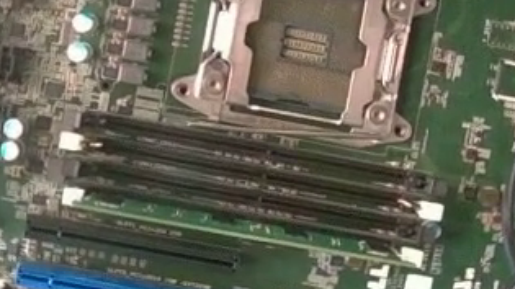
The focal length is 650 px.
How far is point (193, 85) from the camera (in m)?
0.275
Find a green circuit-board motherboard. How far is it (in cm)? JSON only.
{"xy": [275, 88], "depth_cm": 27.4}
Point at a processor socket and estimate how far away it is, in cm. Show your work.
Location: (304, 31)
Opposite edges: (208, 24), (404, 59)
Size in pixels = √((404 − 208)² + (59 − 24)²) = 199 px
Actual size ≈ 8.4 cm
Distance from the camera = focal length × actual size / size in pixels = 650 × 8.4 / 199 = 27.4 cm
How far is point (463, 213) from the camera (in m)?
0.280
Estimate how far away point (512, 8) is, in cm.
27.9
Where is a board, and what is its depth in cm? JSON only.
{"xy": [509, 53], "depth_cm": 27.9}
